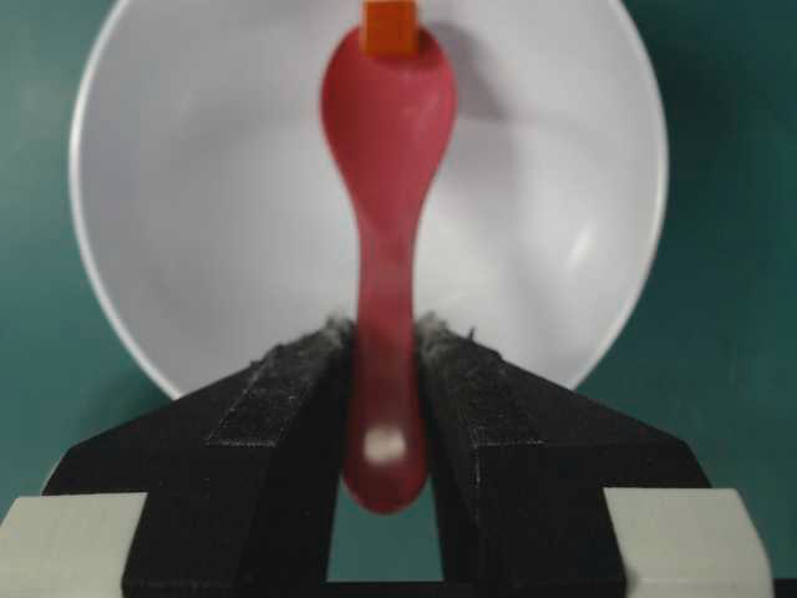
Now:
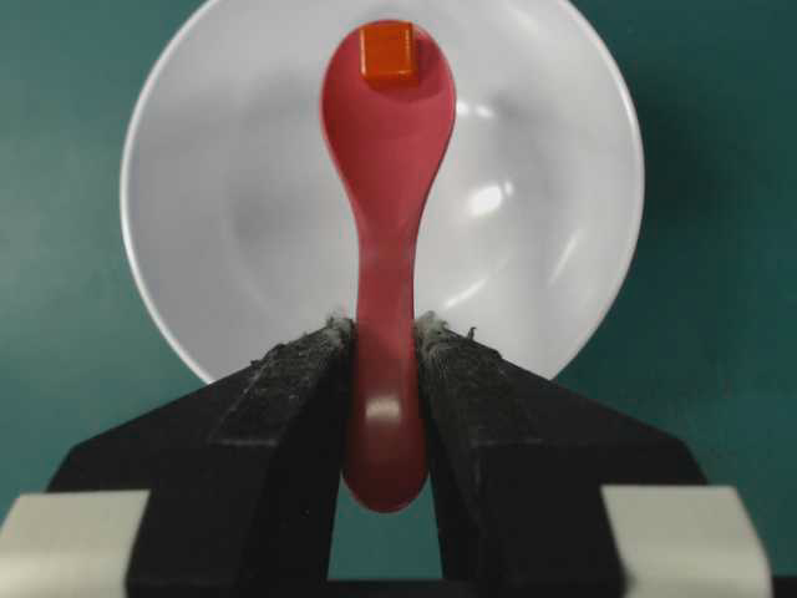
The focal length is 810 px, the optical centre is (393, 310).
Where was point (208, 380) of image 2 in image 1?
[173, 393]
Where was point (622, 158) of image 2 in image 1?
[643, 158]
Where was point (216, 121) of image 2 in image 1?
[181, 84]
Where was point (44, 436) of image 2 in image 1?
[17, 400]
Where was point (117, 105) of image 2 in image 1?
[78, 35]
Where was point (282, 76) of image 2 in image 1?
[257, 27]
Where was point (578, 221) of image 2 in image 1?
[589, 215]
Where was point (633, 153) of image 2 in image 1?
[656, 156]
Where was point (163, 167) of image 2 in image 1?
[120, 144]
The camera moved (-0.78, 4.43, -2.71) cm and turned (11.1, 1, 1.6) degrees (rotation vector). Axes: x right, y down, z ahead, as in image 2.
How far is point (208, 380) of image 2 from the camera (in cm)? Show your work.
In image 1: (173, 393)
Lens distortion: small
Without the rotation = (173, 393) rotated by (-11.1, -1, -1.6) degrees = (153, 564)
Disparity in y = 564 - 380 = 184 px
Pixels from centre = 564 - 310 = 254 px
Depth = (focal length · move down - pixels from centre · move ahead) / disparity = (810 · 4.43 - 254 · (-2.71)) / 184 = (3588.3 - (-688.34)) / 184 = 4276.64 / 184 = 23.2 cm
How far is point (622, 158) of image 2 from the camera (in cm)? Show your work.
In image 1: (643, 158)
Lens distortion: small
Without the rotation = (643, 158) rotated by (-11.1, -1, -1.6) degrees = (621, 310)
Disparity in y = 310 - 158 = 152 px
Pixels from centre = 310 - 310 = 0 px
Depth = (focal length · move down - pixels from centre · move ahead) / disparity = (810 · 4.43 - 0 · (-2.71)) / 152 = (3588.3 - 0) / 152 = 3588.3 / 152 = 23.6 cm
